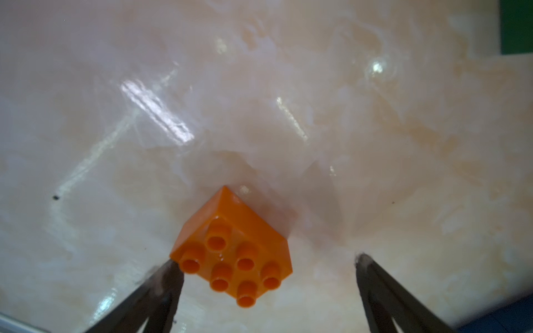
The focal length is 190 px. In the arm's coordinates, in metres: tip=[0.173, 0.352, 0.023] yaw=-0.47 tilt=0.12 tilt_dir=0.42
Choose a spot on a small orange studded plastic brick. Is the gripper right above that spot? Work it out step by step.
Small orange studded plastic brick: pixel (234, 253)
Where the gripper would land: (267, 268)
Error right in the image ≈ -0.016 m
Error up in the image ≈ 0.018 m
Image right, in the arm's axes = (cos(yaw), sin(yaw)) = (cos(-0.47), sin(-0.47)) = (0.892, -0.453)
Image up, in the arm's axes = (-sin(yaw), cos(yaw)) = (0.453, 0.892)
Move = error right * image right + error up * image up = -0.016 * (0.892, -0.453) + 0.018 * (0.453, 0.892) = (-0.006, 0.023) m
Goal = tip + move = (0.173, 0.352) + (-0.006, 0.023) = (0.167, 0.375) m
Distance to move = sqrt((-0.006)^2 + 0.023^2) = 0.024 m
Lined up (within 0.02 m)? 0.024 >= 0.02, so no
